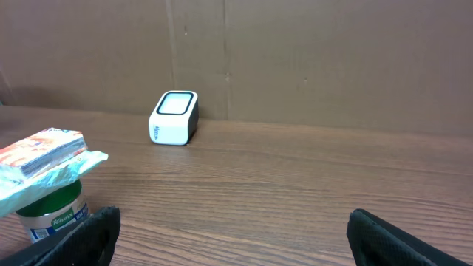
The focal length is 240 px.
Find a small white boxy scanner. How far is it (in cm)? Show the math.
Location: (174, 115)
Edge pixels: (149, 118), (198, 118)
Size in pixels = 198 - 149 = 49 px
Real size ≈ 11.1 cm
Depth = focal length * real size / size in pixels = 240 * 11.1 / 49 = 54.4 cm
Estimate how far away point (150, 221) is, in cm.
33.1
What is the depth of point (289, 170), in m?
0.43
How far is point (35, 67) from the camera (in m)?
0.74
